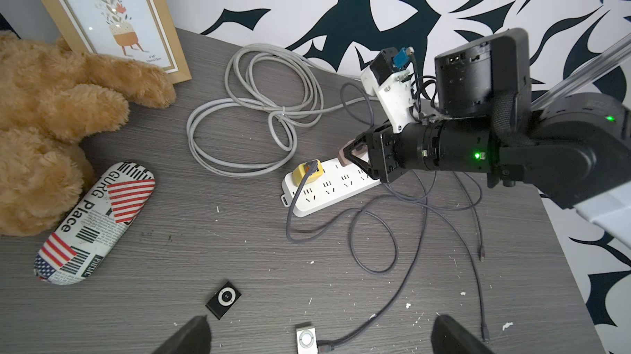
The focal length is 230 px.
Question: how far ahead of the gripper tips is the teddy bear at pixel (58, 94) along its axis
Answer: It's 23.9 cm.

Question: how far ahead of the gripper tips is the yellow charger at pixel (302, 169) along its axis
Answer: It's 28.7 cm.

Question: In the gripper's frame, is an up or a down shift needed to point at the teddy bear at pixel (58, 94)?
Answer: In the tool frame, pointing straight at the teddy bear at pixel (58, 94) requires the gripper to move up.

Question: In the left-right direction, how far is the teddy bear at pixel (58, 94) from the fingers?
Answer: 31.0 cm to the left.

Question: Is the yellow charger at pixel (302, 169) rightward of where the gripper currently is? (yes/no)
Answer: no

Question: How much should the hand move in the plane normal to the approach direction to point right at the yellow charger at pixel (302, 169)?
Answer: Go 2.2 cm to the left and 3.7 cm down.

